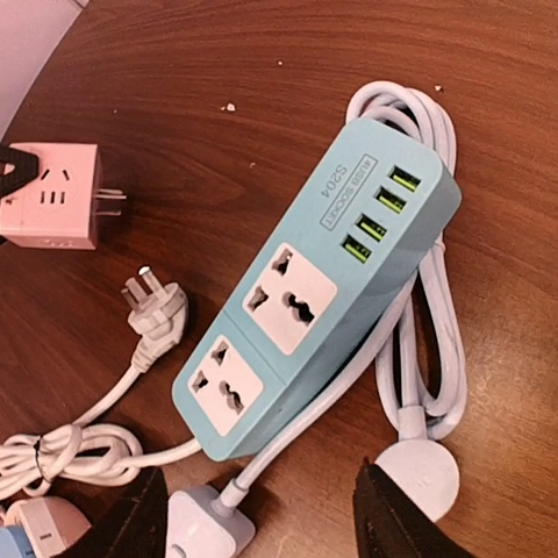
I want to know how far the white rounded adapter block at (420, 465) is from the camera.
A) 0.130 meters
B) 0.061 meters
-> A)
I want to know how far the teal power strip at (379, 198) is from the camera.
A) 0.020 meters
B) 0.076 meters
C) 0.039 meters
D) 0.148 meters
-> D)
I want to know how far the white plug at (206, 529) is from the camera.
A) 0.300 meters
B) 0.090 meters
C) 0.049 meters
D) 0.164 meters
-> D)
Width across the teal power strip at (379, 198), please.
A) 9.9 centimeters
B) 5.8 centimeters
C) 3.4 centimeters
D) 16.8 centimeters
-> B)
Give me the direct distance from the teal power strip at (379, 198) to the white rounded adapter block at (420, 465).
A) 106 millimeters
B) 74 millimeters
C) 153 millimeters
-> A)
